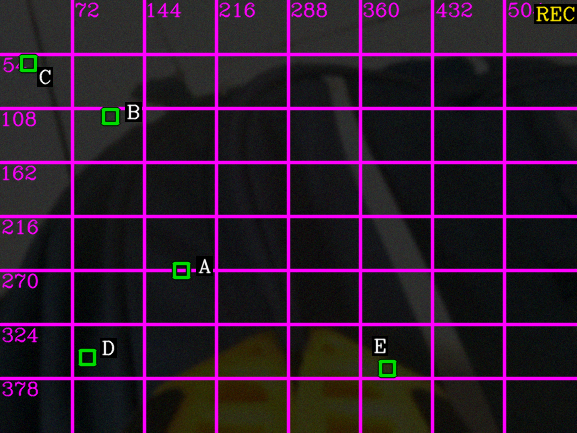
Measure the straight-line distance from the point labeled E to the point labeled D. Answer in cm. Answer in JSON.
{"result_cm": 10.8}
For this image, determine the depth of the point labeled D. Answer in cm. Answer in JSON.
{"result_cm": 12.5}
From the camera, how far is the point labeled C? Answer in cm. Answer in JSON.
{"result_cm": 29.1}
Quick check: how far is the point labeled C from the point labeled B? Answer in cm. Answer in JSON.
{"result_cm": 9.2}
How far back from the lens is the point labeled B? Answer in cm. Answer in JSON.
{"result_cm": 27.4}
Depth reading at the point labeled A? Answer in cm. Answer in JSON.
{"result_cm": 11.4}
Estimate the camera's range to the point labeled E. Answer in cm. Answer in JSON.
{"result_cm": 7.0}
